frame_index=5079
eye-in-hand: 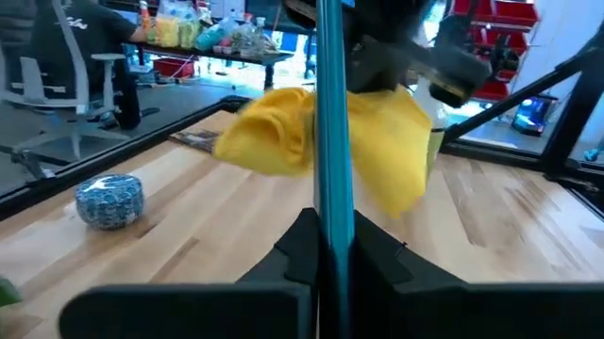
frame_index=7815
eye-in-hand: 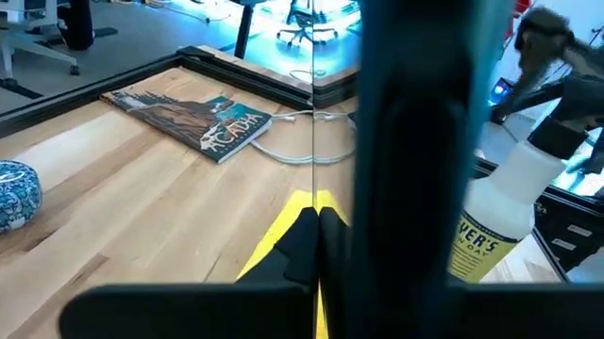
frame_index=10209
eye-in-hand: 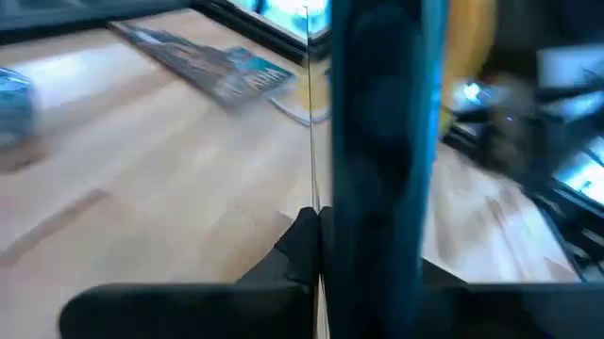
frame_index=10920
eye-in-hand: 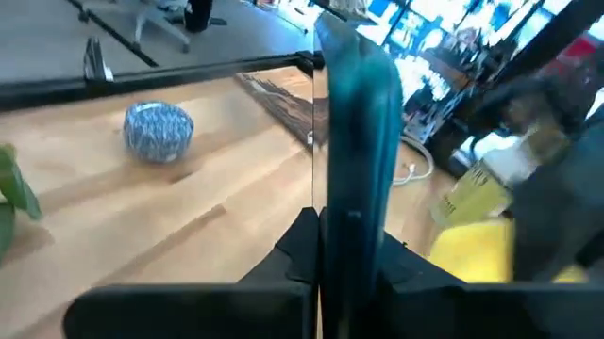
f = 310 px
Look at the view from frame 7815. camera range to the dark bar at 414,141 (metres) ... 0.04
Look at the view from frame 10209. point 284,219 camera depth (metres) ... 0.28
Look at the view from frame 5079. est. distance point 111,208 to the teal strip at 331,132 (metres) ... 0.30
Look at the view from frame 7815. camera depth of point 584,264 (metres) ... 0.68
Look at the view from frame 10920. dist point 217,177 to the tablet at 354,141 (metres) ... 0.29
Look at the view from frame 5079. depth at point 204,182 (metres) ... 0.43
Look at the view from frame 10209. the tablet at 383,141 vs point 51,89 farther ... point 51,89
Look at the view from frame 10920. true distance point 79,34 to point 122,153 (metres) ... 2.21
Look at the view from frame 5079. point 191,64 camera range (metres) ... 4.77
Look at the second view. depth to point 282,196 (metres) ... 0.40
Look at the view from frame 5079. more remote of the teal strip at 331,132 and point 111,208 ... point 111,208
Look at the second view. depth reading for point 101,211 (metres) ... 0.30
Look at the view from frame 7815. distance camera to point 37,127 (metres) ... 0.37
